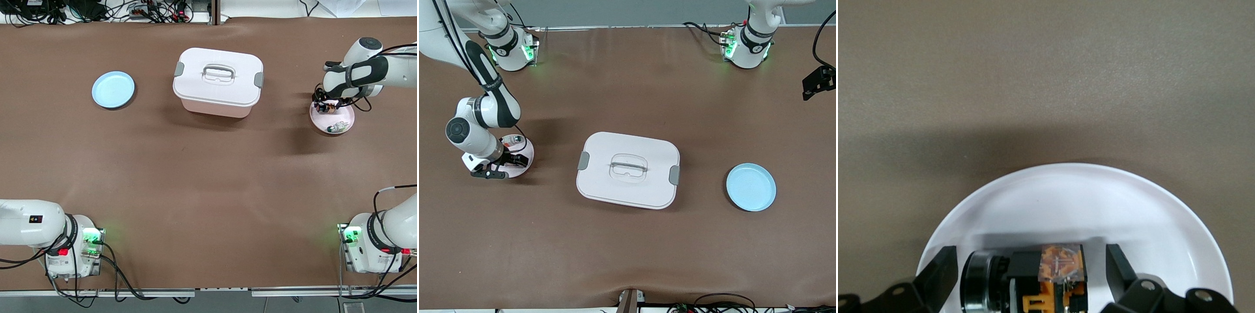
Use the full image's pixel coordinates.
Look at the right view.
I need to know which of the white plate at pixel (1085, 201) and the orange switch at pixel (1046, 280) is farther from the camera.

The white plate is further.

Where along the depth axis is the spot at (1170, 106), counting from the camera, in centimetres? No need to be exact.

It's 14 cm away.

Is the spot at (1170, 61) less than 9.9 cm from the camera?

no

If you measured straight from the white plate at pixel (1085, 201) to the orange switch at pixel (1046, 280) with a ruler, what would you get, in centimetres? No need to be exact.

Close to 5 cm.

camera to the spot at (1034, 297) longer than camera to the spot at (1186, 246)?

no

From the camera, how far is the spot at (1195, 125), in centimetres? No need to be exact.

Roughly 15 cm.

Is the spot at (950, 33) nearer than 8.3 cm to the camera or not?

no

